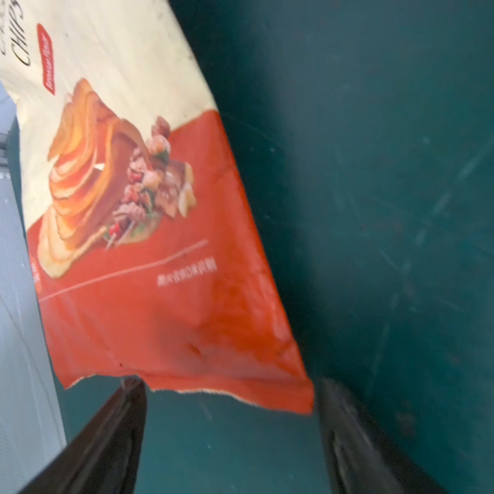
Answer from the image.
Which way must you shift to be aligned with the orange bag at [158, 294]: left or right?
Left.
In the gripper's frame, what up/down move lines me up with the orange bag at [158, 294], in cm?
2.2 cm up.
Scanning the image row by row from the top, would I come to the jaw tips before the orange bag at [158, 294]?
No.
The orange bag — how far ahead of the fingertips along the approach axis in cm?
2.5 cm.
